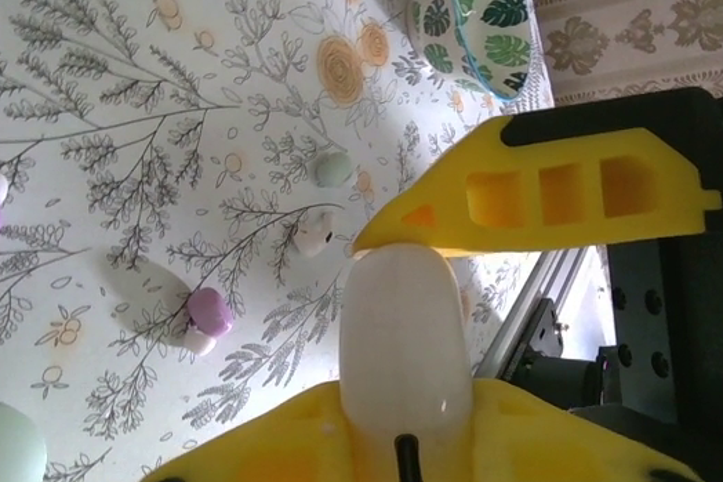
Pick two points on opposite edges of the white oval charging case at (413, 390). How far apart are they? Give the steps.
True size ≈ 1.9 cm
Endpoints: (340, 393), (472, 388)
Size in the image = sqrt((472 - 340)^2 + (393 - 388)^2) = 132 px
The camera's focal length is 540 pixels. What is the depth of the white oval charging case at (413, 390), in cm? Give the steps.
Depth = focal length * true size / size in the image = 540 * 1.9 / 132 = 7.8 cm
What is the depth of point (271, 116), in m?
0.26
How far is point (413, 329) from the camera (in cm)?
7.9
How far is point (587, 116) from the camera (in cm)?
9.6
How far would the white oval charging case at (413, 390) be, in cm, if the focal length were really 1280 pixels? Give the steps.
Depth = focal length * true size / size in the image = 1280 * 1.9 / 132 = 18.4 cm
